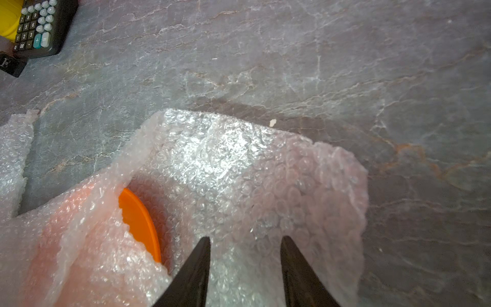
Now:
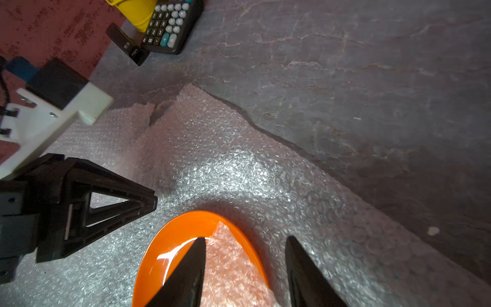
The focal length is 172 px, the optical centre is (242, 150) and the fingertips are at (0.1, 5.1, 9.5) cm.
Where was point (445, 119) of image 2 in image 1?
[270, 38]
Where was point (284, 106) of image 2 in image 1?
[159, 68]
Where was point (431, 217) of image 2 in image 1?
[270, 113]
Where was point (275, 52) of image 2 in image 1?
[147, 25]
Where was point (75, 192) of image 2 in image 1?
out of view
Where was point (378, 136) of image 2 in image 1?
[230, 67]
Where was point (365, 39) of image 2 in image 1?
out of view
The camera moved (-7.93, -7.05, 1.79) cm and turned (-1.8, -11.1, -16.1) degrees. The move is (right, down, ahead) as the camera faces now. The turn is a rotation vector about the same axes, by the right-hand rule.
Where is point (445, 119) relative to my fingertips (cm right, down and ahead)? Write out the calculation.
In image 1: (270, 38)
Lens distortion: small
Without the rotation = (270, 38) rotated by (1.8, 11.1, 16.1) degrees = (341, 40)
Shift in x = 341 − 445 = -104 px
Pixels from centre = 341 − 242 = 99 px
Depth = (focal length × move right − pixels from centre × move ahead) ÷ shift = (172 × (-7.93) − 99 × 1.79) ÷ (-104) = (-1363.96 − 177.21) ÷ (-104) = -1541.17 ÷ (-104) = 14.8 cm
Right of the camera ≈ 17.6 cm
Down from the camera ≈ -2.4 cm
Offset = (right, down, depth) − fingertips = (17.6, -2.4, 14.8) − (0.1, 5.1, 9.5) = (17.5, -7.5, 5.3) cm
Is that point where the fingertips would close? no
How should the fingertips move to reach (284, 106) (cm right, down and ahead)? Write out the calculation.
In image 1: (159, 68)
Lens distortion: small
Without the rotation = (159, 68) rotated by (1.8, 11.1, 16.1) degrees = (220, 52)
Shift in x = 220 − 284 = -64 px
Pixels from centre = 220 − 242 = -22 px
Depth = (focal length × move right − pixels from centre × move ahead) ÷ shift = (172 × (-7.93) − (-22) × 1.79) ÷ (-64) = (-1363.96 − (-39.38)) ÷ (-64) = -1324.58 ÷ (-64) = 20.7 cm
Right of the camera ≈ 5.0 cm
Down from the camera ≈ -4.9 cm
Offset = (right, down, depth) − fingertips = (5.0, -4.9, 20.7) − (0.1, 5.1, 9.5) = (4.9, -10.0, 11.2) cm
Is that point where the fingertips would close? no
